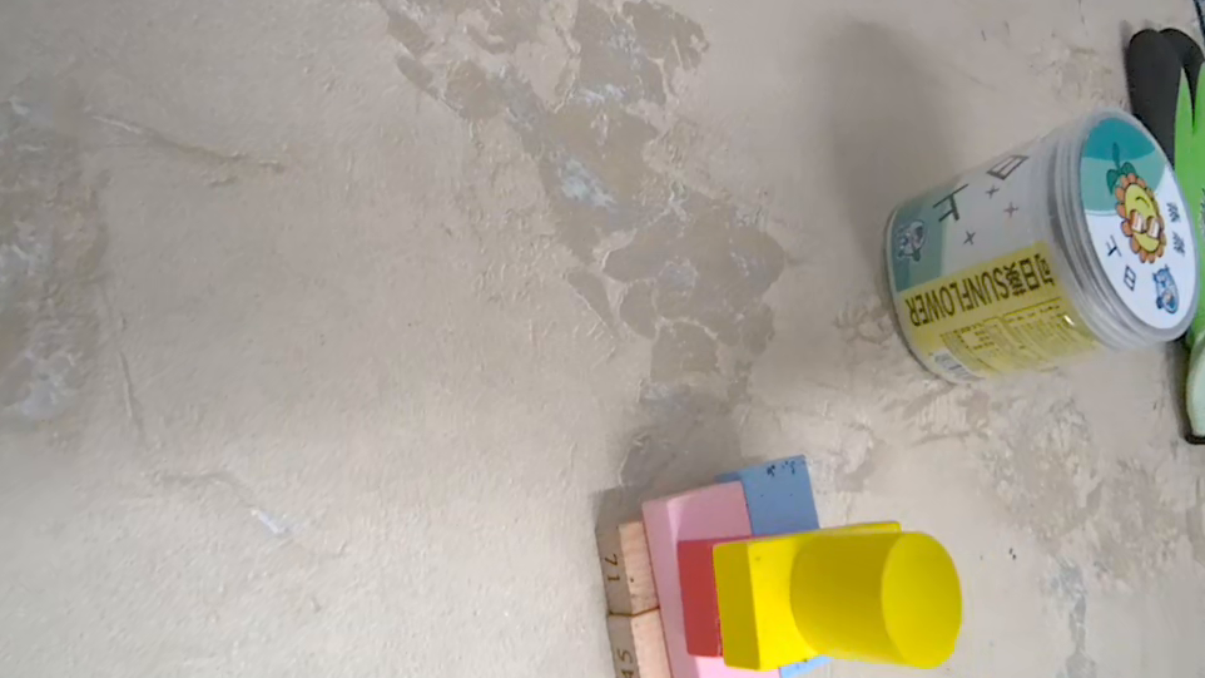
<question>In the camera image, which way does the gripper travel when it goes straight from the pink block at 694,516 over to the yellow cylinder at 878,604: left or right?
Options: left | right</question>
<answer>right</answer>
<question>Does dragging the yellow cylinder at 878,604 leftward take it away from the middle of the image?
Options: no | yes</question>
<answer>no</answer>
